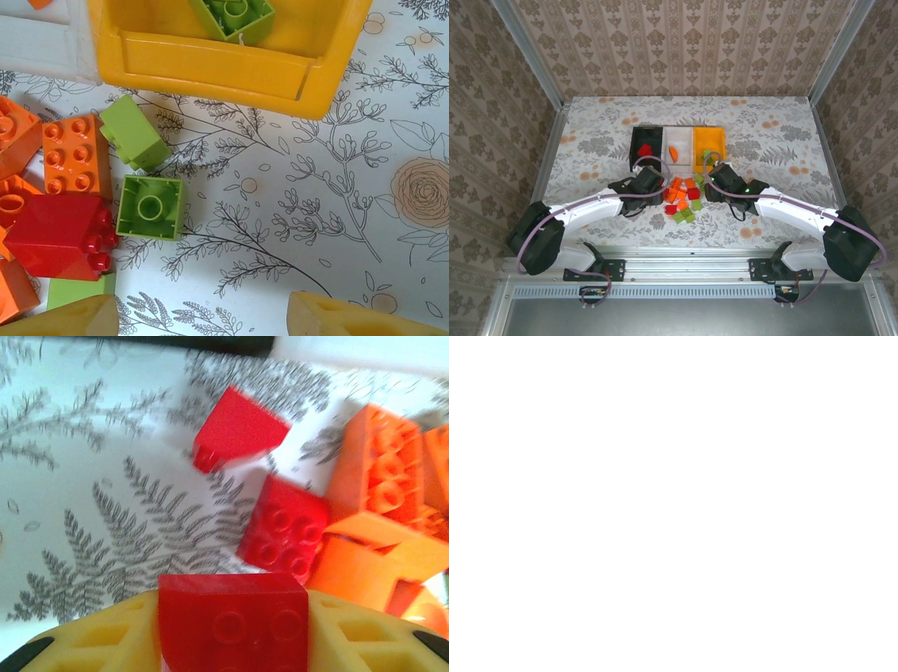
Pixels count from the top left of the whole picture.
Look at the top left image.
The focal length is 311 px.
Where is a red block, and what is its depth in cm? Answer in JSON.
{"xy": [63, 236], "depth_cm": 14.3}
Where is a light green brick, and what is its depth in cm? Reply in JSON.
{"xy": [232, 16], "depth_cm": 16.9}
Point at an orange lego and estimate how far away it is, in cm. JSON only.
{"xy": [76, 155], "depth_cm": 17.1}
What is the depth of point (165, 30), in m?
0.196
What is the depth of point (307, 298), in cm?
8.4
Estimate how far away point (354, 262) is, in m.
0.166
